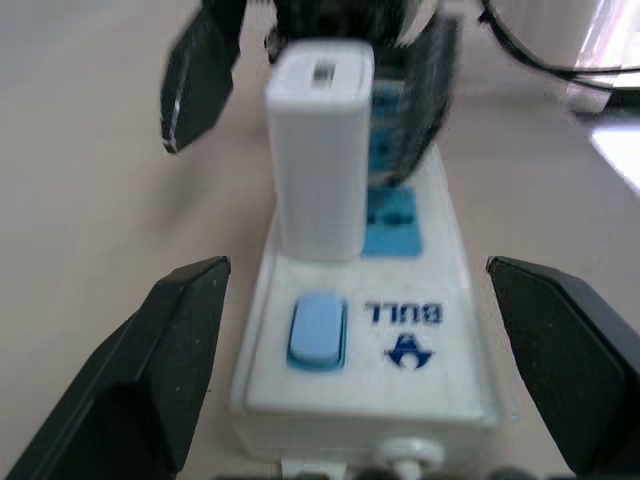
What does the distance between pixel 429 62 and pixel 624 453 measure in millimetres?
106

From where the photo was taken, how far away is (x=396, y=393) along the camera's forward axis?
0.090 meters

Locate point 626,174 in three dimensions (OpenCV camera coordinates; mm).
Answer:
(148, -32, 188)

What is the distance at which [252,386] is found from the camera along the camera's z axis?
9.1cm

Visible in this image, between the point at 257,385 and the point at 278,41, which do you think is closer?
the point at 257,385

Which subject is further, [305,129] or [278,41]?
[278,41]

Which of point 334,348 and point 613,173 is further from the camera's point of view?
point 613,173

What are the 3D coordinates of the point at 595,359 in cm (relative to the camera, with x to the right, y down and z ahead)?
(4.5, 1.9, 6.4)

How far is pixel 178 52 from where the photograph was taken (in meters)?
0.132

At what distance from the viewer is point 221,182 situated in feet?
0.635

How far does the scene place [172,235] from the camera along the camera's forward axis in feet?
0.558

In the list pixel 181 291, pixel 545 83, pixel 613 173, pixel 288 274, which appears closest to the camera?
pixel 181 291

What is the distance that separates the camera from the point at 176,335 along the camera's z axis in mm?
73

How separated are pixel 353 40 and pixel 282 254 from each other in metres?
0.084

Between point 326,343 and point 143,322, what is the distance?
0.043 metres

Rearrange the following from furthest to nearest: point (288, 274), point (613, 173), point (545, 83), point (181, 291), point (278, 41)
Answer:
point (545, 83) > point (613, 173) > point (278, 41) > point (288, 274) > point (181, 291)

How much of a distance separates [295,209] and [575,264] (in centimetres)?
11.6

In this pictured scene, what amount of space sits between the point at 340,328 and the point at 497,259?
0.043m

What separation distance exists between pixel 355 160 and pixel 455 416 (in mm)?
63

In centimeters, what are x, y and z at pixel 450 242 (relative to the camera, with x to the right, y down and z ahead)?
(4.0, 0.0, 12.1)

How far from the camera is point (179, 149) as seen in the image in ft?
0.435

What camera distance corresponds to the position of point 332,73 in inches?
3.79

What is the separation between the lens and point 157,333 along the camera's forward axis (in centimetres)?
6.6
